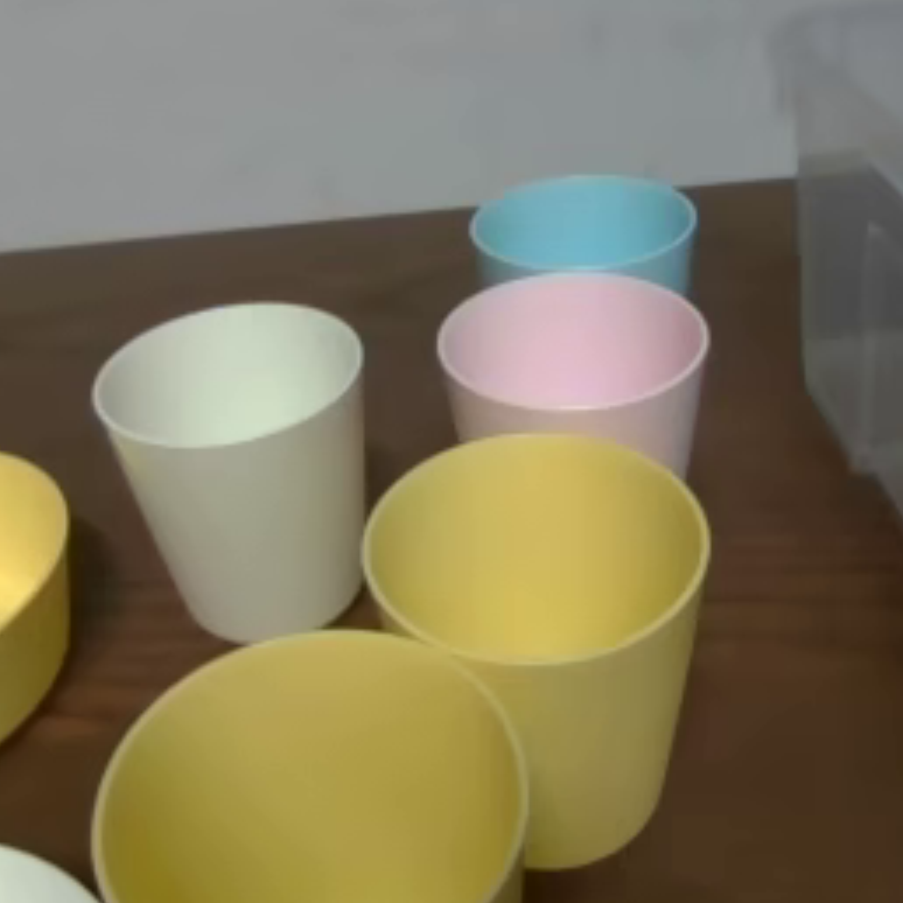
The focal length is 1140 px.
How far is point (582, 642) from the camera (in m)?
0.304
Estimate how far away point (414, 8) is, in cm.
55.9
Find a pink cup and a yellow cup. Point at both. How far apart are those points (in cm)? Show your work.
Pink cup: at (575, 348), depth ≈ 35.6 cm
Yellow cup: at (537, 540), depth ≈ 29.4 cm
Offset across the image ≈ 5.4 cm
Depth offset = 35.6 - 29.4 = 6.2 cm
Total distance = sqrt(offset across the image^2 + depth offset^2) = sqrt(5.4^2 + 6.2^2) = 8.2 cm
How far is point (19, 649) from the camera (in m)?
0.307
